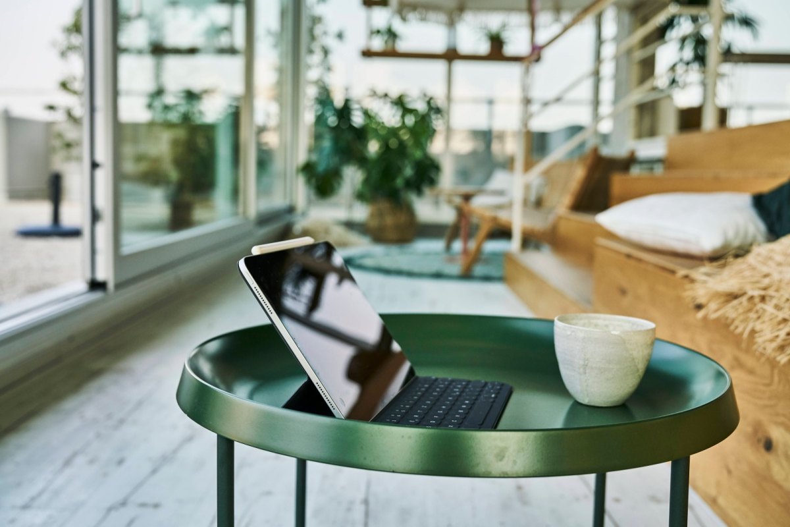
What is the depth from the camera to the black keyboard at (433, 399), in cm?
75.4
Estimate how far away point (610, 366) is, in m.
0.764
